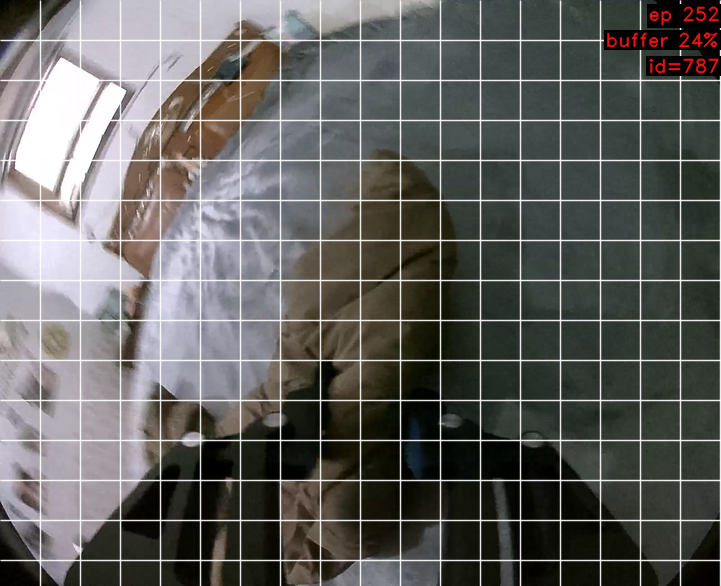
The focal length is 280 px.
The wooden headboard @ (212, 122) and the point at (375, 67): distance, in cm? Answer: Estimated: 149.0 centimetres.
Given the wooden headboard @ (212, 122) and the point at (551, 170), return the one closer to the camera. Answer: The point at (551, 170) is nearer.
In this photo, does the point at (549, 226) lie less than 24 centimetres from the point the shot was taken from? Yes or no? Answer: yes
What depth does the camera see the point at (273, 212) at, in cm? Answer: Roughly 33.5 centimetres from the viewpoint.
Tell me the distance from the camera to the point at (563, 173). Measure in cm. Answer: Looks like 9.8 centimetres.
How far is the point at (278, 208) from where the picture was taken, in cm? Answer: 32.7 centimetres.
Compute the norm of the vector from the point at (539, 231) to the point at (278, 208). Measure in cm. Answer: I get 30.3 centimetres.
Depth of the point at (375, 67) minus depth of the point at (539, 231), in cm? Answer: Just about 20.7 centimetres.
